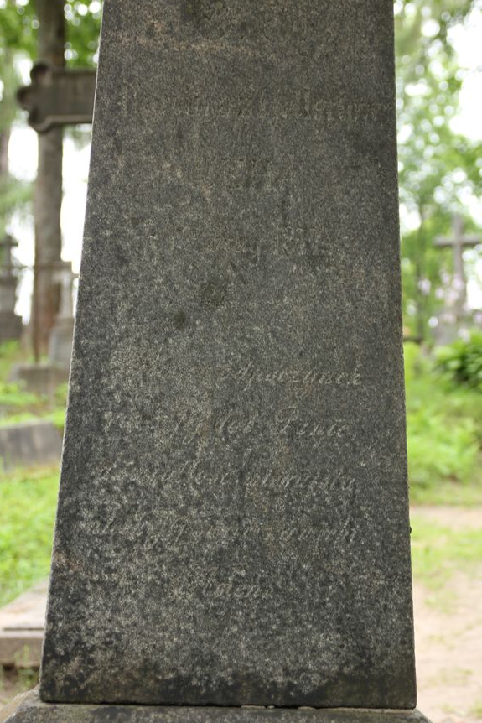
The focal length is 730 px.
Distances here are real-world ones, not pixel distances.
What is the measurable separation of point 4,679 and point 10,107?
20.5 m

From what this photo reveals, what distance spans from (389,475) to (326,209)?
2.48 ft

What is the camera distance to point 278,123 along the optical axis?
6.80 ft

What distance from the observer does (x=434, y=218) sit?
2817cm

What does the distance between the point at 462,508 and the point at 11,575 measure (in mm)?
4378

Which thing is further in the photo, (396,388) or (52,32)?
(52,32)

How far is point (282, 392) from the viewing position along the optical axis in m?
1.99

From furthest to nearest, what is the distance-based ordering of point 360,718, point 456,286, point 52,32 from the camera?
point 456,286 > point 52,32 > point 360,718

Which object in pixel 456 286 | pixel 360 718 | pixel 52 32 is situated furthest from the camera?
pixel 456 286

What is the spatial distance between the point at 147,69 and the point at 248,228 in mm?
529

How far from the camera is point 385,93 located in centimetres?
211

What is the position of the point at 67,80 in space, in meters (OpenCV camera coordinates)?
(-1.53, -2.48, 6.42)

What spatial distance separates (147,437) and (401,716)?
3.11 ft

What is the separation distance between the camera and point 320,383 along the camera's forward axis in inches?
78.7

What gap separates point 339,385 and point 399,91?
22.4 meters

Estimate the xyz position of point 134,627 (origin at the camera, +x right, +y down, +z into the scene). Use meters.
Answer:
(-0.27, 0.68, 1.87)

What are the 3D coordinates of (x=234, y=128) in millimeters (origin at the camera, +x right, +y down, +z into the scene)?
(-19, -658, 2059)

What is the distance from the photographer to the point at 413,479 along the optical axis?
7.68 m

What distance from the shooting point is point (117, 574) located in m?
1.89

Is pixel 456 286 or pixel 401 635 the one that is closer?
pixel 401 635

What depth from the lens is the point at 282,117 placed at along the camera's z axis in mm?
2073

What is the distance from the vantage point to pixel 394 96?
2.09 m
